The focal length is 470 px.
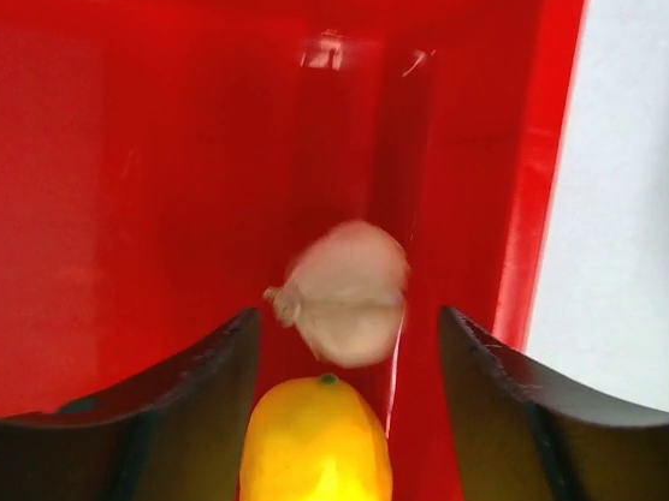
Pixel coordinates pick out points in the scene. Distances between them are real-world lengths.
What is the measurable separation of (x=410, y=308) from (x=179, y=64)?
0.13 m

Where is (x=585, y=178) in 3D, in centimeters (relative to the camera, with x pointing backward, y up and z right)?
(-21.2, 3.4, 11.6)

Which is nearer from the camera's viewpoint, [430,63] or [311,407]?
[311,407]

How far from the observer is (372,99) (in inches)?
7.64

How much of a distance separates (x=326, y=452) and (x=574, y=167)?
0.16 metres

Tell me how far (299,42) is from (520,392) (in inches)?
6.31

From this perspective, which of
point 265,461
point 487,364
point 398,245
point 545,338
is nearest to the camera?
point 487,364

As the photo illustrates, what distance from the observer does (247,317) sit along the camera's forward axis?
136 mm

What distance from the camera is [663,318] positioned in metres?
0.23

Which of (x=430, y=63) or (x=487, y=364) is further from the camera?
(x=430, y=63)

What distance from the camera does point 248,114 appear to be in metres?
0.19

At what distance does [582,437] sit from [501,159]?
0.327 ft

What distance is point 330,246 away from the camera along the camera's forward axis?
0.17 m

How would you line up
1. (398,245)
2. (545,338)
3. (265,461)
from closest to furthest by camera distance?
(265,461), (398,245), (545,338)

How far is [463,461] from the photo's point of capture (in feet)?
0.37

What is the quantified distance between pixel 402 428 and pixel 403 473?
18 mm

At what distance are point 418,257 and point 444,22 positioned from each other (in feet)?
0.28

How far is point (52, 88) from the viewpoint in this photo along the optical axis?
184mm

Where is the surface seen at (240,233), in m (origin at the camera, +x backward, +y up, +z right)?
(-0.199, 0.007, -0.040)

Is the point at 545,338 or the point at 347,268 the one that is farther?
the point at 545,338

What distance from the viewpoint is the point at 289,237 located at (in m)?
0.20

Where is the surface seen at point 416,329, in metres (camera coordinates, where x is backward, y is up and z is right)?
(-0.183, -0.031, 0.032)

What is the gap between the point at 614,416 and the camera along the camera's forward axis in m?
0.06
